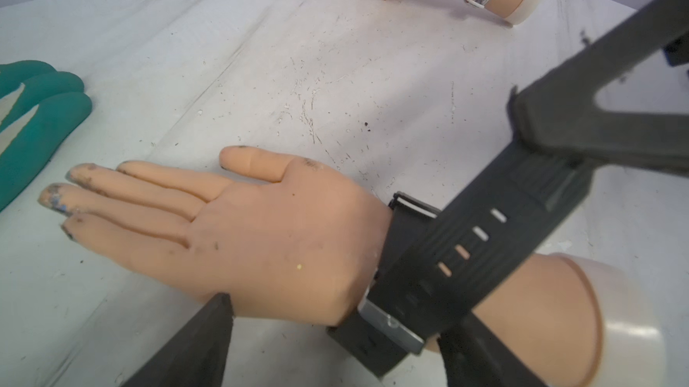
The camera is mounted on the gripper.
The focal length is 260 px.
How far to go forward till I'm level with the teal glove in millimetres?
Roughly 121 millimetres.
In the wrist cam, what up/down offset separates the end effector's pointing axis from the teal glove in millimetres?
Up by 38 millimetres.
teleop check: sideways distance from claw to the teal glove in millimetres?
Left by 218 millimetres.
